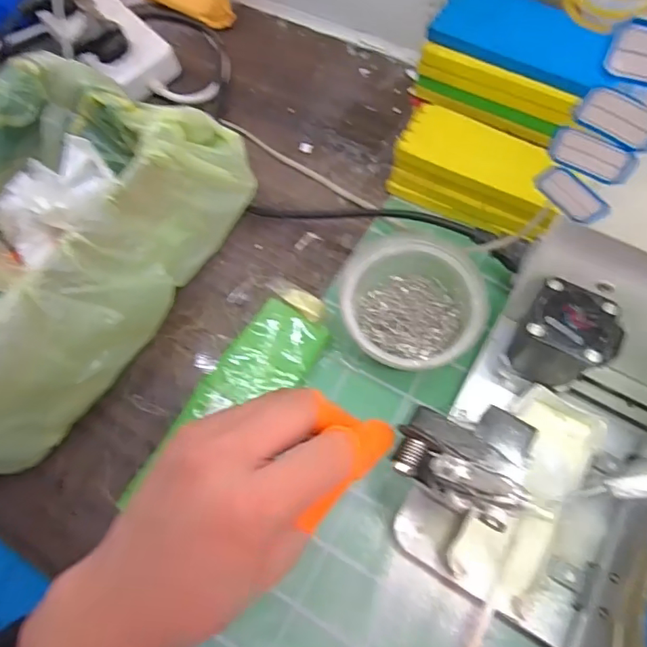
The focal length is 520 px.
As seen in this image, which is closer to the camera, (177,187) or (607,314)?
(607,314)

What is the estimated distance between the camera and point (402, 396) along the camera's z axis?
384 millimetres

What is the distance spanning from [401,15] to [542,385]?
368 mm

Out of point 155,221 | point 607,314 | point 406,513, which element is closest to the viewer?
point 607,314

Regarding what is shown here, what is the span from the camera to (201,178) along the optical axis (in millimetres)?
376

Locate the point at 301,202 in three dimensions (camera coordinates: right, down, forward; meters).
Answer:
(-0.019, -0.107, 0.452)

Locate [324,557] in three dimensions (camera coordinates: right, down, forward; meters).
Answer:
(0.001, 0.150, 0.348)

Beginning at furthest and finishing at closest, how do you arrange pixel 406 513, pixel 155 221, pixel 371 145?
pixel 371 145 > pixel 155 221 > pixel 406 513

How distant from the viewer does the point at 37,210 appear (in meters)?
0.37

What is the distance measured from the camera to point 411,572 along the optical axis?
1.118 ft

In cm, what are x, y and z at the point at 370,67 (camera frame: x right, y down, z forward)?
(4.8, -26.0, 51.0)

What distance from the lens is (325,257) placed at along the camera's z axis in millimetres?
434

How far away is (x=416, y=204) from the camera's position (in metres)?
0.44

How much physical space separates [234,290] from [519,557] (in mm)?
270

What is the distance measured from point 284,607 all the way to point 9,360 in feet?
0.74

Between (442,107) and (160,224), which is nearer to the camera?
(160,224)

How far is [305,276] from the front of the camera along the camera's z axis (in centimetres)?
42.0

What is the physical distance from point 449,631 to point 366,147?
0.38m

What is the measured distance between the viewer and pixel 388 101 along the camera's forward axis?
0.49 m

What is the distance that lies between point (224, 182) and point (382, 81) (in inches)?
8.66

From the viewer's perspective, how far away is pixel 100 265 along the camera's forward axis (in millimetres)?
351

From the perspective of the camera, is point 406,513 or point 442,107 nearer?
point 406,513

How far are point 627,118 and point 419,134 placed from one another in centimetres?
26.4
